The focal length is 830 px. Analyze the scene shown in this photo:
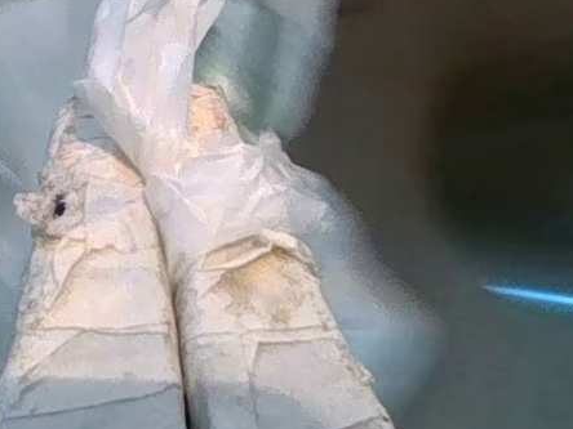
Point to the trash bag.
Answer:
(152, 34)

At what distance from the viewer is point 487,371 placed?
27.04 inches

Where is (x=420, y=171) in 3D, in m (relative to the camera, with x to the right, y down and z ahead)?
(0.097, -0.033, 0.681)

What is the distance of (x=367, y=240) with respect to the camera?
2.226ft

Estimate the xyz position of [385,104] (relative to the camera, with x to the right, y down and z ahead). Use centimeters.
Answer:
(7.2, -8.5, 67.9)

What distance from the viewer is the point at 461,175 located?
62.2 centimetres

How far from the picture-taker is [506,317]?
68.8cm

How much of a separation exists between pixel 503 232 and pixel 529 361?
0.475 feet

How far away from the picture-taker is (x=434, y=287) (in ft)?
2.239

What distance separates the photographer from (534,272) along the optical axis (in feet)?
1.973

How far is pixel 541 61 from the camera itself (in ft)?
1.755

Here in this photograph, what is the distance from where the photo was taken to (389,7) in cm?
67.9
